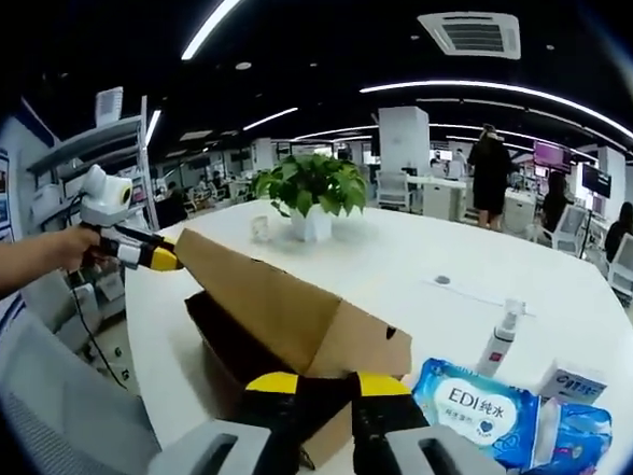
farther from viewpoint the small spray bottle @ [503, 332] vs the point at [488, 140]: the point at [488, 140]
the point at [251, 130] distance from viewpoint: 20 ft
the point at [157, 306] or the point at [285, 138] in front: the point at [157, 306]
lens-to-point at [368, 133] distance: 18 ft
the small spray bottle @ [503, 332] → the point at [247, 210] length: 5 ft
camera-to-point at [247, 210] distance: 5 ft
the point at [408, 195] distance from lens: 10 ft
